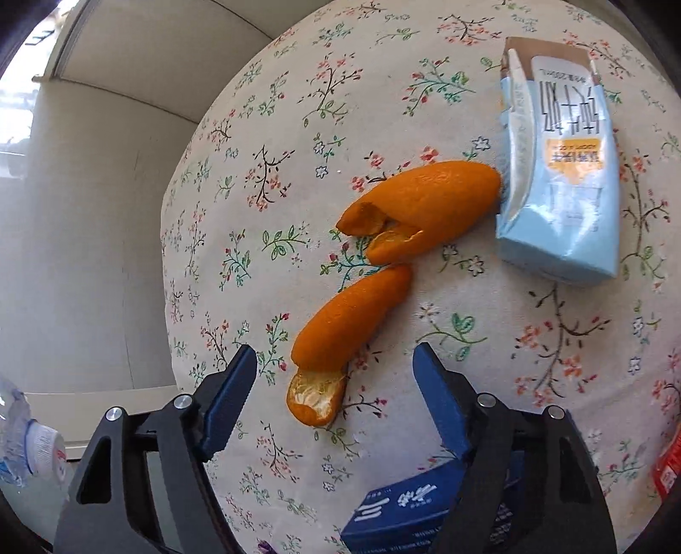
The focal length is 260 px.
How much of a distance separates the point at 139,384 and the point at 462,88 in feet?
1.829

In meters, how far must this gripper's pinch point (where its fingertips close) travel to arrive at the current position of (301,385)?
0.034

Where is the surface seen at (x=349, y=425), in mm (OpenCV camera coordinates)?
(8, 84, 139)

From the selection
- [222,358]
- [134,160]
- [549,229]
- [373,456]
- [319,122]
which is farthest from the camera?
[134,160]

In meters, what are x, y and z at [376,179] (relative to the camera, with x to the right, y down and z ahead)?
(0.024, -0.058, 0.141)

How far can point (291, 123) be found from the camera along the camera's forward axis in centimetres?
17.6

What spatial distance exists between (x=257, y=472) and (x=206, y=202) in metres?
0.270

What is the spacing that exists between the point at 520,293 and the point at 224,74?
0.935m

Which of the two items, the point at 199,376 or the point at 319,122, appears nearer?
the point at 319,122

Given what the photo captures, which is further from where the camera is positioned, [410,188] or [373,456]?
[373,456]

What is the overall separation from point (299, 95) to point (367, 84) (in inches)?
2.43

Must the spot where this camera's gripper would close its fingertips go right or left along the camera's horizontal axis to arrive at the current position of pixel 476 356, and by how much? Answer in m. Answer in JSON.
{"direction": "right", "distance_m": 0.064}

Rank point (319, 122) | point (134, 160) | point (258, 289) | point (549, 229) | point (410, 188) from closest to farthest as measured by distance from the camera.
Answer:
point (549, 229), point (410, 188), point (319, 122), point (258, 289), point (134, 160)

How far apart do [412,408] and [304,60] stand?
0.929 ft

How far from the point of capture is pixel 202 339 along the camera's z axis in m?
0.235

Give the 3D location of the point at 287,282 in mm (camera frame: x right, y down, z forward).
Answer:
(-32, 0, 174)

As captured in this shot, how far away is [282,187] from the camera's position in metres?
0.180

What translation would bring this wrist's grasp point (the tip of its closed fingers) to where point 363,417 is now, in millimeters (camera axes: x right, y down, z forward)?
(15, 40, 6)

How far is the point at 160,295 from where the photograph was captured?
0.444m

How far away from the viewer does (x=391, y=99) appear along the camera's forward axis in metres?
0.135

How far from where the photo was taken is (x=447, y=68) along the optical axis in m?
0.114

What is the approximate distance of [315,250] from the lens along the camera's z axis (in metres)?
0.162

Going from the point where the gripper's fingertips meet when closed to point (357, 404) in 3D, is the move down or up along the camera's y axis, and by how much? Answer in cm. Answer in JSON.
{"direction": "down", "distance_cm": 3.3}

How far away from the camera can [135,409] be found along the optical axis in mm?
231

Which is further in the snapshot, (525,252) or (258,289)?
(258,289)

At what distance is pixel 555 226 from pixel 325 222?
126 mm

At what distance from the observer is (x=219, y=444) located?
0.229ft
